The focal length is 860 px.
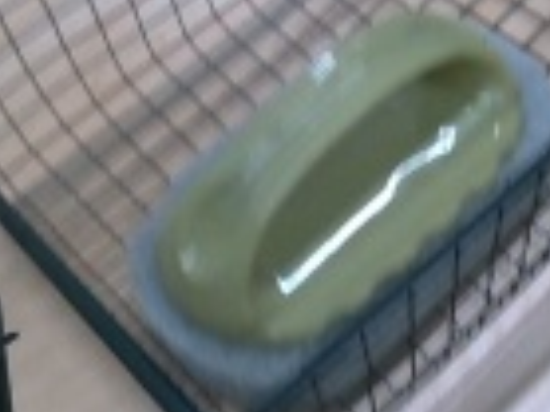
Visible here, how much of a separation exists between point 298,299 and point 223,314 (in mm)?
19

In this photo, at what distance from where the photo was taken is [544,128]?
0.804ft

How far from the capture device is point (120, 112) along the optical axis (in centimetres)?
29.8

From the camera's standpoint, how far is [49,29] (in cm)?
32.2

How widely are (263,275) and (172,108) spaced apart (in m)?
0.102

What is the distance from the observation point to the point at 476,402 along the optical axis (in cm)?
23.0

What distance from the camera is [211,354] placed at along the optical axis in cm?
21.2

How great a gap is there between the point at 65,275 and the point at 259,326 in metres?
0.062

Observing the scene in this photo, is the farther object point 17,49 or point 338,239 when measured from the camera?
point 17,49

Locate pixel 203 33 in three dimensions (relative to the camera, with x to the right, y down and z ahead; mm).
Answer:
(-25, -60, 312)

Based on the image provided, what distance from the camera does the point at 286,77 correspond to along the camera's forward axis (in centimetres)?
29.6

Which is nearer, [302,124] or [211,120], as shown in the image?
[302,124]

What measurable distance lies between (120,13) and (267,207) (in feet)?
0.467

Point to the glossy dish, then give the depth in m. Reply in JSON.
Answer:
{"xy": [358, 180], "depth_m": 0.224}

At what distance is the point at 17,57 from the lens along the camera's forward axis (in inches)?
12.50

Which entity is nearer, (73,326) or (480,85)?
(480,85)

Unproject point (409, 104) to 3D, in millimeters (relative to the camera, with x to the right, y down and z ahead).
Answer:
(36, -26, 229)

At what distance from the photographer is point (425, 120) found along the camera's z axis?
9.10 inches
